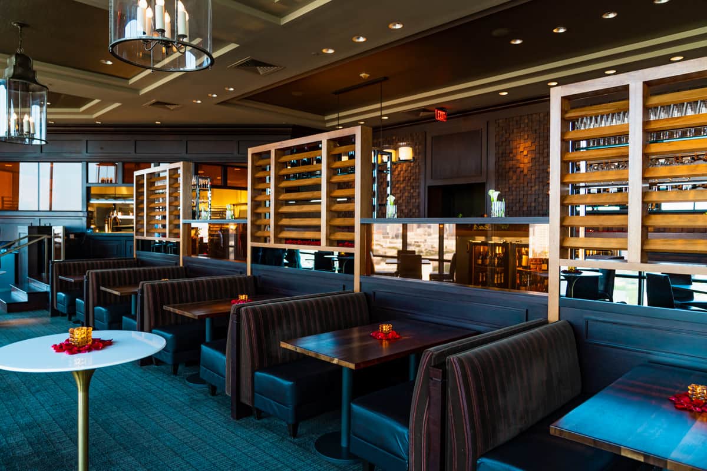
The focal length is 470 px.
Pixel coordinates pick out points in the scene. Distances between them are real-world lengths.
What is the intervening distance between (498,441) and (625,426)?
567mm

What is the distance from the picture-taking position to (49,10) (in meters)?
4.91

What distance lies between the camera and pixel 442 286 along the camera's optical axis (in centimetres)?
347

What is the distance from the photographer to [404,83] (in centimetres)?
727

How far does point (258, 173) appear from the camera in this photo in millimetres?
5363

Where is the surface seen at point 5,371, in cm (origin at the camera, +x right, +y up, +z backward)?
(-323, -126, -433)

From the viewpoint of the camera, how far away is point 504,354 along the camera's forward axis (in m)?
2.15

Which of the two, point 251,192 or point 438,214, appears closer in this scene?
point 251,192

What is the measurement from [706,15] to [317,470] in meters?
5.59

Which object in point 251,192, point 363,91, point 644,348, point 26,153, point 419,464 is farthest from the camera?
point 26,153

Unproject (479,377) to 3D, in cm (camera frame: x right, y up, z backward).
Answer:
(54, -60, -199)

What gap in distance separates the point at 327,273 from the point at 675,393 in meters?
2.95

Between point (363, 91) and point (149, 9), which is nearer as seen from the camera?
point (149, 9)

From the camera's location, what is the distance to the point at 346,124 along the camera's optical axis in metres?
9.53

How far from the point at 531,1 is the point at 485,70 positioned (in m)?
2.30

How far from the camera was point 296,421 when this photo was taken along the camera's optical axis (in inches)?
117

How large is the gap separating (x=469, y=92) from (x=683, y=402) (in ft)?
20.3

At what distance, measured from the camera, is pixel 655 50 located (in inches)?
215

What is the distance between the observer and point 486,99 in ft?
24.3

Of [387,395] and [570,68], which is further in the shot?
[570,68]

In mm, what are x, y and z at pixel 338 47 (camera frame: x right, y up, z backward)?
(-170, 2133, -5297)

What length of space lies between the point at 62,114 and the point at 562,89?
936 centimetres

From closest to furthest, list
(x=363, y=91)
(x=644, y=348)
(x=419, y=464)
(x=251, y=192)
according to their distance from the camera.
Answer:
(x=419, y=464), (x=644, y=348), (x=251, y=192), (x=363, y=91)
